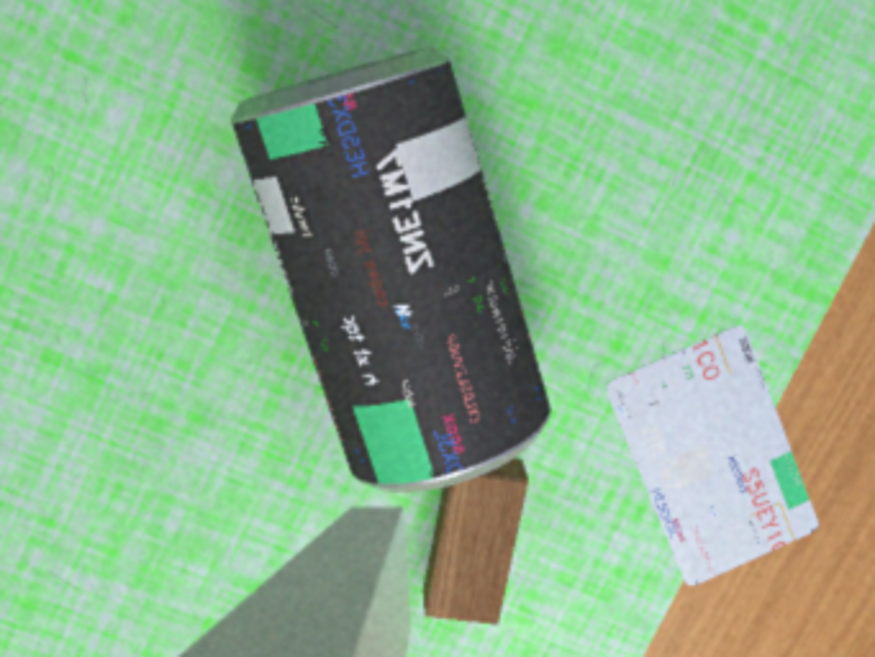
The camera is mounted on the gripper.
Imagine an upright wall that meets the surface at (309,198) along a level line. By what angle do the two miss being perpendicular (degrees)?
30

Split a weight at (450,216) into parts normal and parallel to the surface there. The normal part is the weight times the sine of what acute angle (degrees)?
53

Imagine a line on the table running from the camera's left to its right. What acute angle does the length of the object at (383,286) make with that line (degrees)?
73

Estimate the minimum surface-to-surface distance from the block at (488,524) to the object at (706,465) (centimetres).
3.6

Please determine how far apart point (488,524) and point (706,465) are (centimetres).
8.4

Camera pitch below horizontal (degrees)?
76

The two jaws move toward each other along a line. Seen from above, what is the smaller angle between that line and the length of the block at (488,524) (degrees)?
77

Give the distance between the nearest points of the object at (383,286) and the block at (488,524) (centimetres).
1.1

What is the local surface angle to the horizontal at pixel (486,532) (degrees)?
0

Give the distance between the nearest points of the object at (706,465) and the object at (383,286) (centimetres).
3.3

